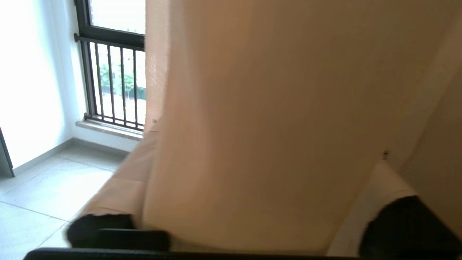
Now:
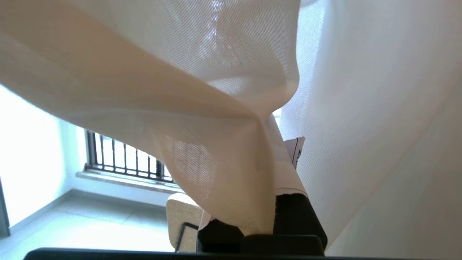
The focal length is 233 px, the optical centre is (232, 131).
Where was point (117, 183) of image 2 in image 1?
[117, 135]
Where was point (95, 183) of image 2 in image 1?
[95, 133]
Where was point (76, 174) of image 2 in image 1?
[76, 124]
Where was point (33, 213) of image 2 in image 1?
[35, 158]
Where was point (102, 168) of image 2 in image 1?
[102, 119]
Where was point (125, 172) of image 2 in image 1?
[124, 124]
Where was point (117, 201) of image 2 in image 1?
[117, 152]
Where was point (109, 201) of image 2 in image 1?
[109, 152]
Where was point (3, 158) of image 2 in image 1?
out of view
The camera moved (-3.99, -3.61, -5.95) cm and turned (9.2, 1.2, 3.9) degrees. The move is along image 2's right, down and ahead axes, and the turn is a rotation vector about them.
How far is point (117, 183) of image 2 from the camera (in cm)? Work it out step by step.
In image 1: (117, 135)
Lens distortion: small
Corrected for the turn = (117, 135) rotated by (-9.2, -1.2, -3.9) degrees = (110, 181)
Disparity in x = 110 − 117 = -7 px, too small to triangulate
Depth ≈ 227.0 cm
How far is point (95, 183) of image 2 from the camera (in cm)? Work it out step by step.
In image 1: (95, 133)
Lens distortion: small
Corrected for the turn = (95, 133) rotated by (-9.2, -1.2, -3.9) degrees = (88, 181)
Disparity in x = 88 − 95 = -7 px, too small to triangulate
Depth ≈ 230.4 cm
